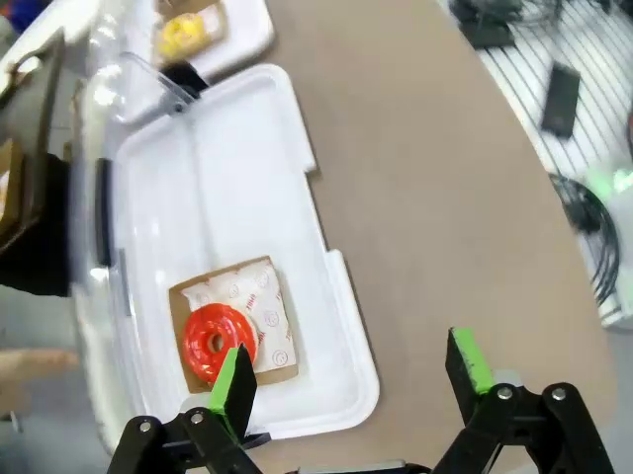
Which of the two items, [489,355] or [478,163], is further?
[478,163]

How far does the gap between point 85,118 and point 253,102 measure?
0.736 ft

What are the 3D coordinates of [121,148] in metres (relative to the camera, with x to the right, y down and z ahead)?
(-0.311, -0.149, 0.504)

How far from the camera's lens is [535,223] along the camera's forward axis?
0.33 m

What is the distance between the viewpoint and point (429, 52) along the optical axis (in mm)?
408

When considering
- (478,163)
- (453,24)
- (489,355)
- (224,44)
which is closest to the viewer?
(489,355)

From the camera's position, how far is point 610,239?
38.6 centimetres

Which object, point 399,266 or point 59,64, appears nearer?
point 399,266

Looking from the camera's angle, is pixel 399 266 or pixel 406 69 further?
pixel 406 69

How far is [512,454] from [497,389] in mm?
316

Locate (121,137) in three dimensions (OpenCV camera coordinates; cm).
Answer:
(-31.8, -17.1, 51.1)

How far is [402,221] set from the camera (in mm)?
375

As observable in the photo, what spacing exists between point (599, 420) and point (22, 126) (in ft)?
2.89

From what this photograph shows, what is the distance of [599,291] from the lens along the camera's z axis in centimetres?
38.4

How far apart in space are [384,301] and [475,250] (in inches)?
4.31

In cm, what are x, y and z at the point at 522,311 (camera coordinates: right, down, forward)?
(21.2, 7.1, 32.0)

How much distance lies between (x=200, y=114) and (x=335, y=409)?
1.393 feet

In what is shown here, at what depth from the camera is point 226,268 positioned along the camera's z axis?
1.265ft

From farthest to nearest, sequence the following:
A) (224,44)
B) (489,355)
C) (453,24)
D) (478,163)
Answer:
1. (224,44)
2. (453,24)
3. (478,163)
4. (489,355)

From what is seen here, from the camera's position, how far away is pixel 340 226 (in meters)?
0.39

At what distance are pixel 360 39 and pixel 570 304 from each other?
423 millimetres

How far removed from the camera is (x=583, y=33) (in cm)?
47.0

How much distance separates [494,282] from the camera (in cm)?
33.5
